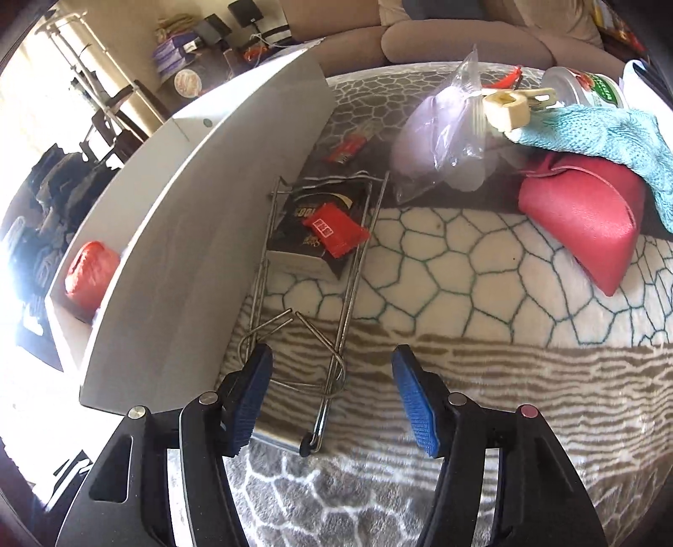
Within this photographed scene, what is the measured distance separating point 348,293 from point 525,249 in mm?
123

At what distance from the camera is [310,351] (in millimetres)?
155

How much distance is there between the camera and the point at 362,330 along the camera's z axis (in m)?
0.150

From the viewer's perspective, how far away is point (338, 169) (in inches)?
9.09

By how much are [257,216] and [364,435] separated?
0.175m

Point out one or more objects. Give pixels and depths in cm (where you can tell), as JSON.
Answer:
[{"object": "cream clip", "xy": [505, 109], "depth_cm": 7.5}, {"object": "red sachet", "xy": [337, 231], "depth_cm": 15.1}, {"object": "purple bag", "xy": [438, 139], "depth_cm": 12.7}, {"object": "dark booklet", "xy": [311, 235], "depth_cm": 16.2}, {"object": "wire rack", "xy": [350, 300]}, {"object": "red pouch", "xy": [585, 223]}]

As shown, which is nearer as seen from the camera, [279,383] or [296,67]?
[279,383]

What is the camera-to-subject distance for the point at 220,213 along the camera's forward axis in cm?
16.1

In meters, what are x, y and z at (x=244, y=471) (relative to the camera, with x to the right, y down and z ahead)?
(-0.056, 0.124, 0.126)

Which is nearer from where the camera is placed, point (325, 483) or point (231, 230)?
point (325, 483)

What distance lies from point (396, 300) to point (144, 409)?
0.456ft

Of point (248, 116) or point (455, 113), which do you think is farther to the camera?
point (248, 116)

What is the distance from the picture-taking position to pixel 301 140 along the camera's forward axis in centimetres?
24.8

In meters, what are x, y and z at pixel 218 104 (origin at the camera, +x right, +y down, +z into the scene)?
(-0.183, -0.286, 0.322)

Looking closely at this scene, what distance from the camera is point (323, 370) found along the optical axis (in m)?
0.146

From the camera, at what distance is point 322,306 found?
0.167 metres

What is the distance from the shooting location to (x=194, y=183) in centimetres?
13.5

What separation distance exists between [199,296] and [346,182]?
13.0 centimetres
